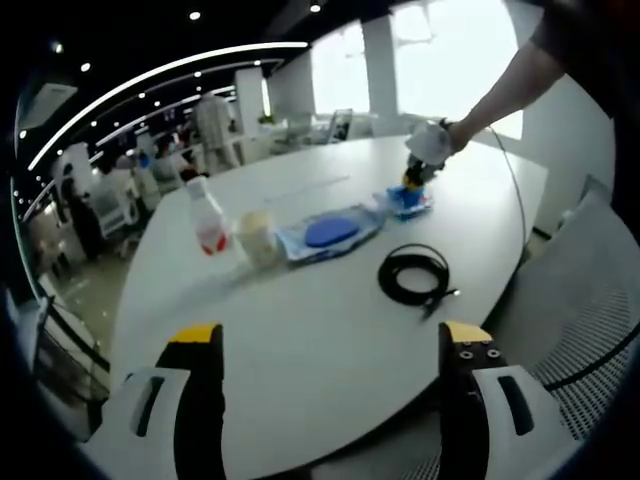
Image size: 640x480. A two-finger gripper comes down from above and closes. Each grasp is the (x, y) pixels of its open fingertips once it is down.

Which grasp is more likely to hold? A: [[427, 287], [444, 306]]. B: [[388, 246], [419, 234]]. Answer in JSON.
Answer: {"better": "A", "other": "misses"}

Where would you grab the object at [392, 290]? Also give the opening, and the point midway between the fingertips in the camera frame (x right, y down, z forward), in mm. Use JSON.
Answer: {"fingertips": [[416, 273], [448, 257]], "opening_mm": 76, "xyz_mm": [171, 45, 314]}

